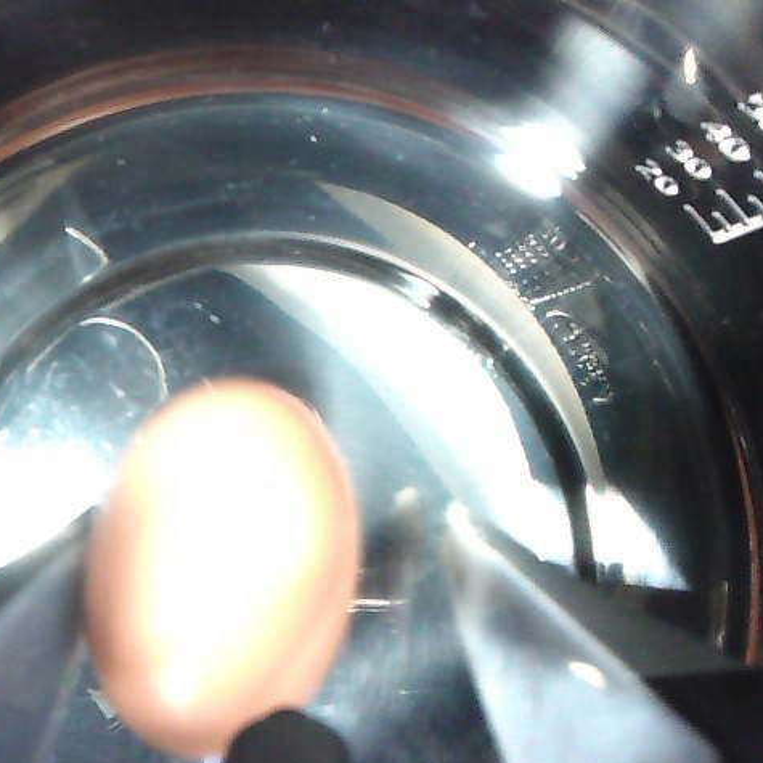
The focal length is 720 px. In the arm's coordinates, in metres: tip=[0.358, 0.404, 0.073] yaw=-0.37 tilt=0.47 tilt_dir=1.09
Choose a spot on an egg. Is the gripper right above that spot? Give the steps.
Egg: pixel (222, 558)
Where the gripper would land: (275, 523)
Gap right in the image ~ -0.010 m
Gap up in the image ~ -0.002 m
Image right, in the arm's axes = (cos(yaw), sin(yaw)) = (cos(-0.37), sin(-0.37)) = (0.932, -0.362)
Image up, in the arm's axes = (-sin(yaw), cos(yaw)) = (0.362, 0.932)
Move = gap right * image right + gap up * image up = -0.010 * (0.932, -0.362) + (-0.002) * (0.362, 0.932) = (-0.010, 0.002) m
New position = tip + move = (0.358, 0.404) + (-0.010, 0.002) = (0.348, 0.406) m
Length of the move = sqrt((-0.010)**2 + 0.002**2) = 0.010 m
Lined up (within 0.02 m)? 0.010 < 0.02, so yes
